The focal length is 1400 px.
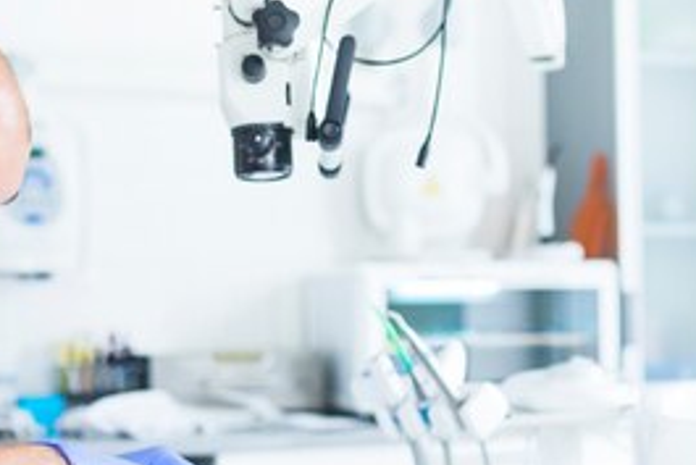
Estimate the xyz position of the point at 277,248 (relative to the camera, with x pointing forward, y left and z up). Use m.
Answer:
(3.44, 0.17, -0.04)

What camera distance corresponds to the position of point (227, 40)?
1.54 meters

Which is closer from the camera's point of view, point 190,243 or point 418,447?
point 418,447

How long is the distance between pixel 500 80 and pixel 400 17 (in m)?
0.44

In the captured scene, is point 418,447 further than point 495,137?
No

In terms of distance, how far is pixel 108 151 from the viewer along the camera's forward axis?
10.8ft

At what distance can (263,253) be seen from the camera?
3.43m

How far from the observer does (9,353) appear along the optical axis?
3158mm

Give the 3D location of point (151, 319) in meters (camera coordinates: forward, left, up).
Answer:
(3.31, 0.47, -0.21)

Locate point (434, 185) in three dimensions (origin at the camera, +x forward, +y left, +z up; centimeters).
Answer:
(335, -20, 11)

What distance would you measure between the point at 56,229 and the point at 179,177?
384 millimetres

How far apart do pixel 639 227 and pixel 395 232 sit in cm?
58

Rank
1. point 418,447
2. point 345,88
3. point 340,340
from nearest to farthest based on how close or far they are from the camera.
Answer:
point 345,88 → point 418,447 → point 340,340

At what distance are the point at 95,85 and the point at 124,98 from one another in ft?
0.28

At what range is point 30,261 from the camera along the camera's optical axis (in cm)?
307

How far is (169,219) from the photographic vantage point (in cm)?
335

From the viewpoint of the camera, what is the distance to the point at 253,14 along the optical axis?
152cm

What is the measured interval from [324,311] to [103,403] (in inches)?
25.6

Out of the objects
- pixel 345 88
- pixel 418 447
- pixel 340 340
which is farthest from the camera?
pixel 340 340

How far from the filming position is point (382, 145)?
3.42 metres

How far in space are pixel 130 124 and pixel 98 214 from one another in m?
0.23

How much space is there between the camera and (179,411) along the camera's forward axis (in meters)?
2.90
